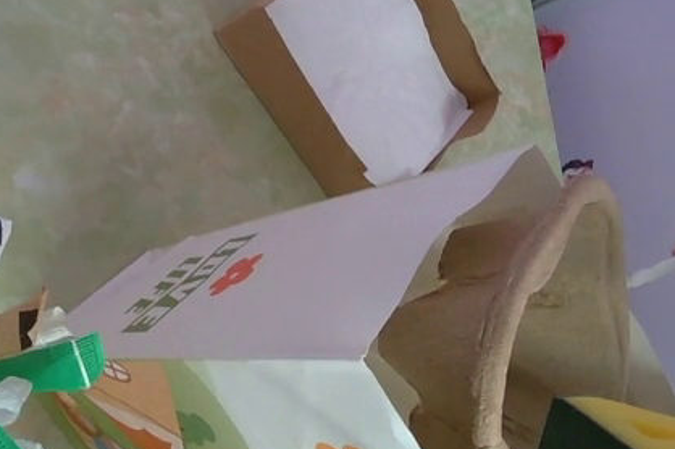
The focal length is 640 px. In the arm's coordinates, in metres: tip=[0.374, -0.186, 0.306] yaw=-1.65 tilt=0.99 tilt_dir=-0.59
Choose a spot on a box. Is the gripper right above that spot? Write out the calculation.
Box: pixel (251, 39)
Where the gripper would land: (46, 383)
Offset right in the image ≈ 0.175 m
Offset up in the image ≈ 0.242 m
Image right, in the arm's axes = (cos(yaw), sin(yaw)) = (cos(-1.65), sin(-1.65)) = (-0.079, -0.997)
Image up, in the arm's axes = (-sin(yaw), cos(yaw)) = (0.997, -0.079)
Move = offset right · image right + offset up · image up = 0.175 · (-0.079, -0.997) + 0.242 · (0.997, -0.079) = (0.227, -0.194) m
Target = tip + move = (0.374, -0.186) + (0.227, -0.194) = (0.601, -0.380) m
Length of the move = √(0.227² + (-0.194)²) = 0.299 m
Lined up (within 0.02 m)? 0.299 ≥ 0.02, so no
